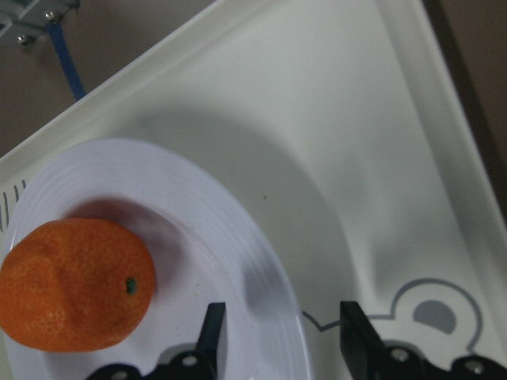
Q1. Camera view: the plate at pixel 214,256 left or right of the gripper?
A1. left

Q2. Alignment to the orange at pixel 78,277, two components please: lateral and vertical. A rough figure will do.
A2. 98 mm left, then 15 mm up

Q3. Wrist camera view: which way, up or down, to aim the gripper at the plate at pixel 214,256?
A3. up

